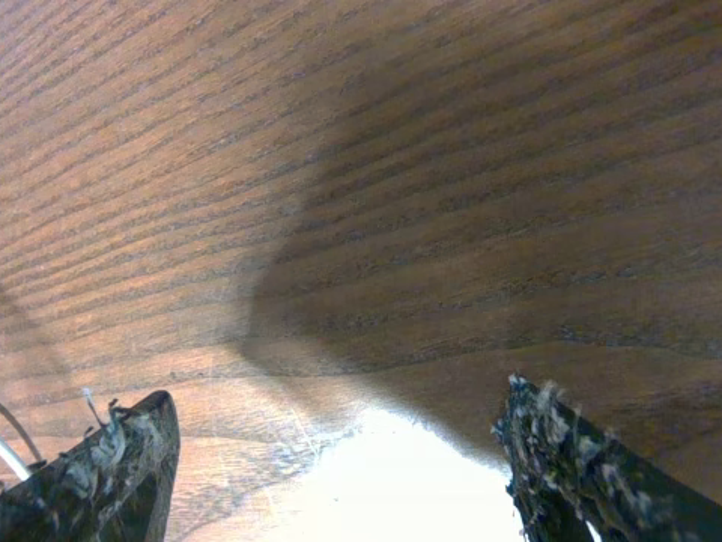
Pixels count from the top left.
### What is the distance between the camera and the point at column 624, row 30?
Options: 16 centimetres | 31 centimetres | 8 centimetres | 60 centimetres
8 centimetres

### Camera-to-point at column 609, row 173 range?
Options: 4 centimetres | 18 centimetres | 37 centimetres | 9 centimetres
9 centimetres

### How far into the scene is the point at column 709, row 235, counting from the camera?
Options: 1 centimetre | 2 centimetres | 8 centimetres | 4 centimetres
8 centimetres

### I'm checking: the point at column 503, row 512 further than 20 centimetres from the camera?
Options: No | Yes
No

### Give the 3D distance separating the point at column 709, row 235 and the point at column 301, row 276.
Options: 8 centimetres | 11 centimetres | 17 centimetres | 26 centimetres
8 centimetres

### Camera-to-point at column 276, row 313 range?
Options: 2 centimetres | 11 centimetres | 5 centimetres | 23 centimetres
11 centimetres

